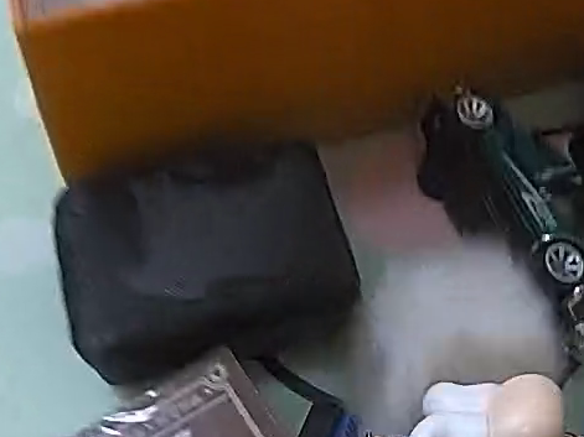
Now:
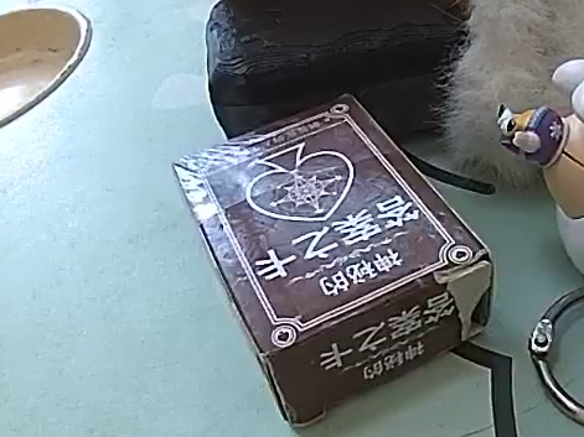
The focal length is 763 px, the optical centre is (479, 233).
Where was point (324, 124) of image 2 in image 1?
[205, 399]
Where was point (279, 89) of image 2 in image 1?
[151, 346]
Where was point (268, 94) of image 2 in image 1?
[139, 350]
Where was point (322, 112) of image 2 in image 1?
[201, 377]
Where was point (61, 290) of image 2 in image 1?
out of view
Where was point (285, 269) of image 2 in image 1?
out of view
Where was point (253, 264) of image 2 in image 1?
out of view
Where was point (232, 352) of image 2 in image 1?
out of view
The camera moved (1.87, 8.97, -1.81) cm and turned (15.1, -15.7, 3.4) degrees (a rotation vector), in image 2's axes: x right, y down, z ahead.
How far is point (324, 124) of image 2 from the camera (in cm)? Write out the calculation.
In image 1: (205, 399)
Lens distortion: too large to triangulate
Depth by eye ~ 14.5 cm
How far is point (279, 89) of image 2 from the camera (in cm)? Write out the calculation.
In image 1: (151, 346)
Lens distortion: too large to triangulate
Depth by eye ~ 15.0 cm
